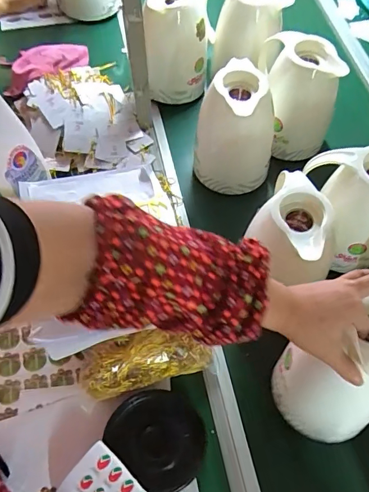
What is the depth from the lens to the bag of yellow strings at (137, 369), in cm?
58.7
